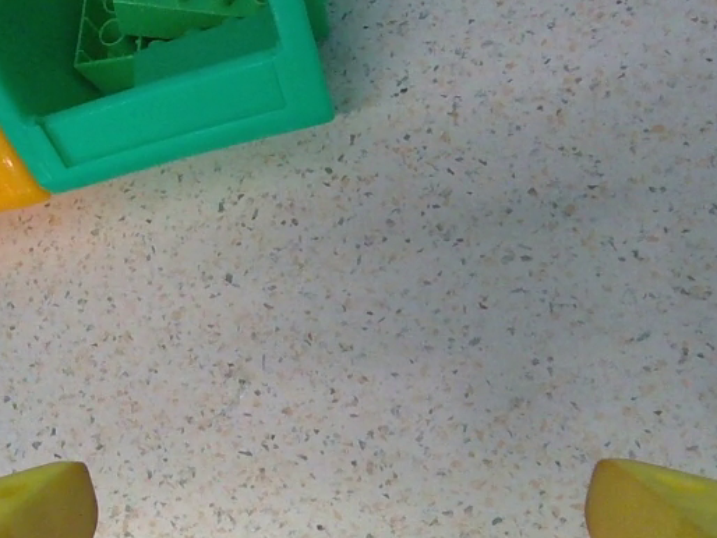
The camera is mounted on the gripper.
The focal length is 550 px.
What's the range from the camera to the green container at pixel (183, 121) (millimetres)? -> 192
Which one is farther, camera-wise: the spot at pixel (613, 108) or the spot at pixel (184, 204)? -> spot at pixel (184, 204)
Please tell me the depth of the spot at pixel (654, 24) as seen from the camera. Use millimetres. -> 203
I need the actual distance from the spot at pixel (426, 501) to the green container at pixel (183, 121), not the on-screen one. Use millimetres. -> 156
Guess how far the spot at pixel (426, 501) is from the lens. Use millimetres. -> 183
